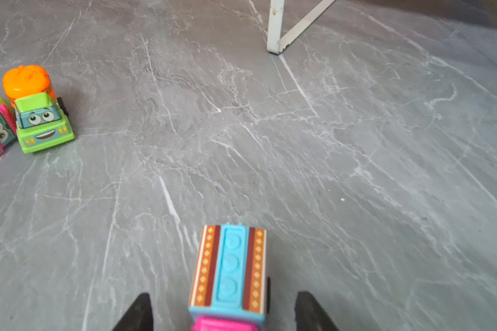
Image-frame vertical shift to point the gripper at the orange drum = Up
tool tip to the orange drum along axis = 0.11 m
the orange drum side relative to gripper (left/right) = Left
